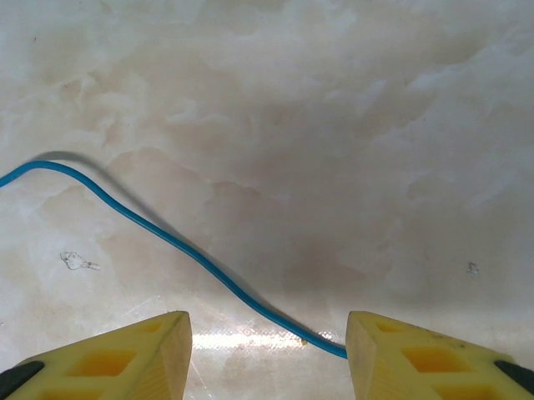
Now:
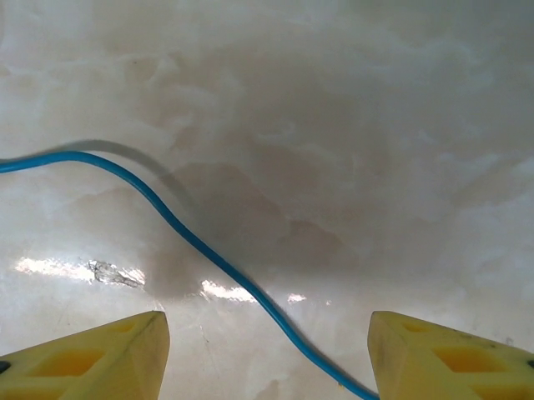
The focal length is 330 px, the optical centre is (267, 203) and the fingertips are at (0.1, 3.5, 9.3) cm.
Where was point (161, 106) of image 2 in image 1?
[90, 114]
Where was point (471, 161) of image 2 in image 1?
[361, 92]
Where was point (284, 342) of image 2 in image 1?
[237, 302]
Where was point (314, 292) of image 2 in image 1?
[250, 246]
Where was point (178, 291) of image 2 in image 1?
[134, 267]
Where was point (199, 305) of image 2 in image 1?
[153, 278]
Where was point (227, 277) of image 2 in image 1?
[172, 247]
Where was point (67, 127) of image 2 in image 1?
[27, 147]
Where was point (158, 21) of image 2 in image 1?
[76, 52]
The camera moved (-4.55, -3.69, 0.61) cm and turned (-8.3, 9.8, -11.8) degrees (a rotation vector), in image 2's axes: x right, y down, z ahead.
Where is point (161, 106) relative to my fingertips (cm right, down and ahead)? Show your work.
Match in image 1: (90, 114)
Lens distortion: small
With the camera's turn undone = (90, 114) rotated by (8.3, -9.8, 11.8) degrees = (27, -2)
Shift in x = 27 − 161 = -134 px
Pixels from centre = 27 − 267 = -240 px
Depth = (focal length × move right − pixels from centre × move ahead) ÷ shift = (330 × (-4.55) − (-240) × 0.61) ÷ (-134) = (-1501.5 − (-146.4)) ÷ (-134) = -1355.1 ÷ (-134) = 10.1 cm
Right of the camera = (x − centre x) × depth ÷ focal length = (161 − 267) × 10.1 ÷ 330 = -3.2 cm
Down from the camera = (y − centre y) × depth ÷ focal length = (106 − 203) × 10.1 ÷ 330 = -3.0 cm
Offset = (right, down, depth) − fingertips = (-3.2, -3.0, 10.1) − (0.1, 3.5, 9.3) = (-3.3, -6.5, 0.8) cm
Is that point where the fingertips would close? no
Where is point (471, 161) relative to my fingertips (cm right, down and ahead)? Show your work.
Match in image 1: (361, 92)
Lens distortion: small
With the camera's turn undone = (361, 92) rotated by (8.3, -9.8, 11.8) degrees = (332, 58)
Shift in x = 332 − 471 = -139 px
Pixels from centre = 332 − 267 = 65 px
Depth = (focal length × move right − pixels from centre × move ahead) ÷ shift = (330 × (-4.55) − 65 × 0.61) ÷ (-139) = (-1501.5 − 39.65) ÷ (-139) = -1541.15 ÷ (-139) = 11.1 cm
Right of the camera = (x − centre x) × depth ÷ focal length = (471 − 267) × 11.1 ÷ 330 = 6.9 cm
Down from the camera = (y − centre y) × depth ÷ focal length = (161 − 203) × 11.1 ÷ 330 = -1.4 cm
Offset = (right, down, depth) − fingertips = (6.9, -1.4, 11.1) − (0.1, 3.5, 9.3) = (6.8, -4.9, 1.8) cm
Is that point where the fingertips would close? no
